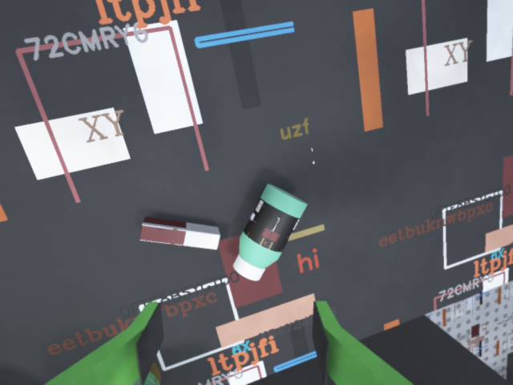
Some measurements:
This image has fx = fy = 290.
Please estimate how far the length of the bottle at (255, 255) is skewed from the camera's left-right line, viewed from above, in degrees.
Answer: ~62 deg
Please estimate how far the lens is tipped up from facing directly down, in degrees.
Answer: ~19 deg
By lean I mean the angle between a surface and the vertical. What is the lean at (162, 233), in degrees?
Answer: ~90 deg
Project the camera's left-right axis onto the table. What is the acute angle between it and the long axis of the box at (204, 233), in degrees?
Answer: ~13 deg
